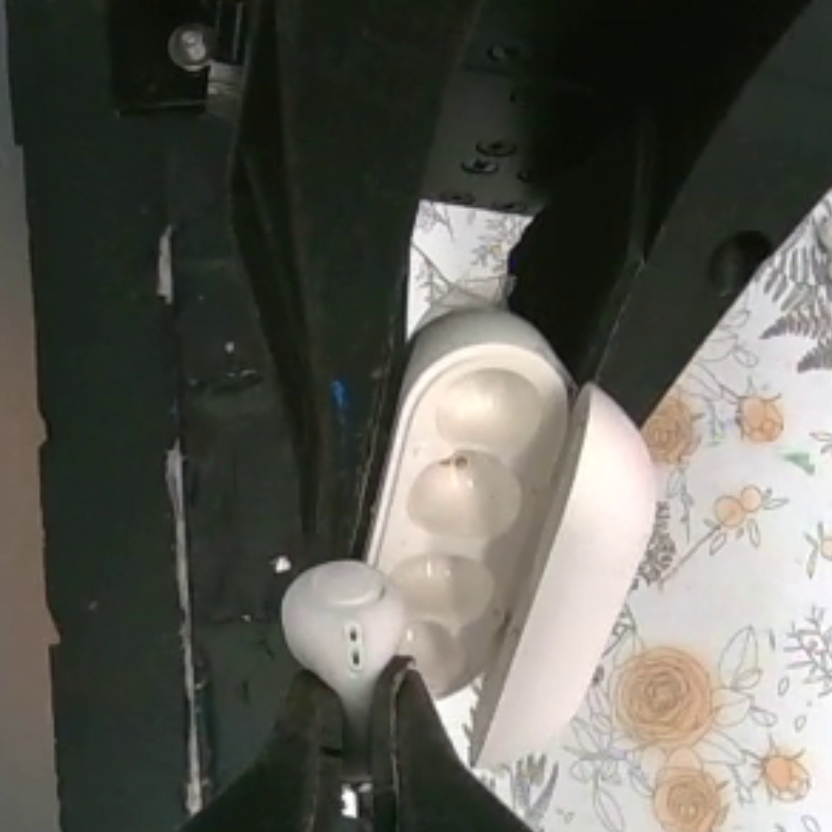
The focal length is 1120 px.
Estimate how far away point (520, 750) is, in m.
0.171
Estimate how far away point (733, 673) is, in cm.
43.7
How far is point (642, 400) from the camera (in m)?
0.164
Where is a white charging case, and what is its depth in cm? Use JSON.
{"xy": [517, 511], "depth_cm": 16.7}
